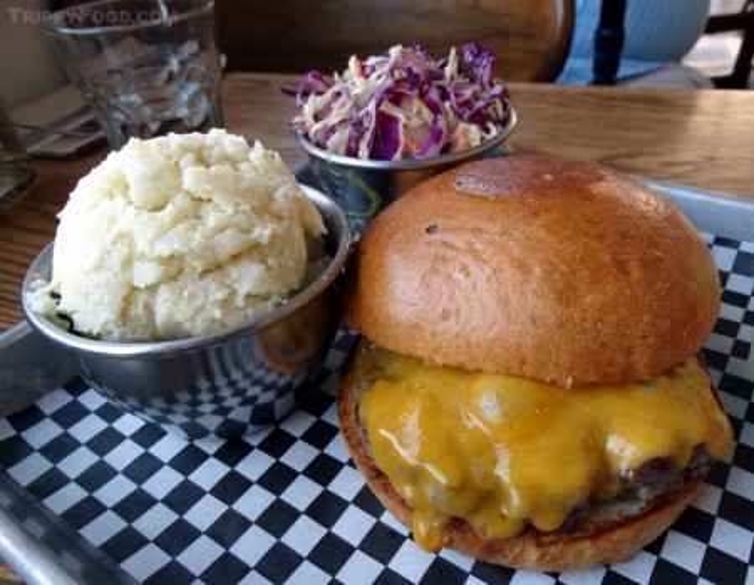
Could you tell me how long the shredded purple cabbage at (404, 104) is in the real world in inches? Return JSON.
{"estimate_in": 3.5}

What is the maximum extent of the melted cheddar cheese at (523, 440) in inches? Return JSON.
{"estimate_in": 3.9}

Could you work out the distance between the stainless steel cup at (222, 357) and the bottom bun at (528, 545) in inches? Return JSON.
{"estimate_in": 4.1}

